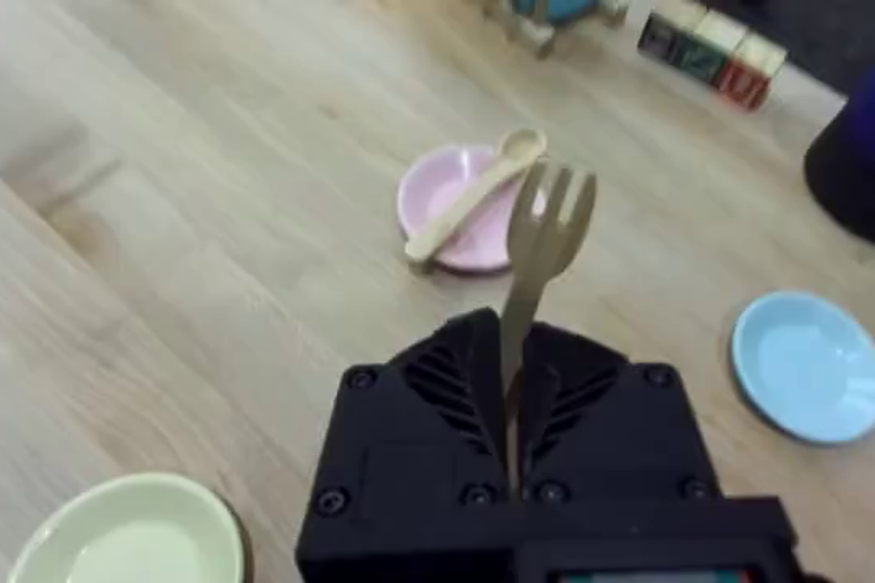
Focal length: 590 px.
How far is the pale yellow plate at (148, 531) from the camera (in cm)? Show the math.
Actual span ≈ 7.0 cm
Edges: (39, 527), (237, 527)
Span in the image = 237 - 39 = 198 px
Depth = focal length · actual span / span in the image = 590 · 7.0 / 198 = 20.9 cm
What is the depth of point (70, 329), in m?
0.263
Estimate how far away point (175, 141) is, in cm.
31.8
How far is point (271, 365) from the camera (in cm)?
26.8
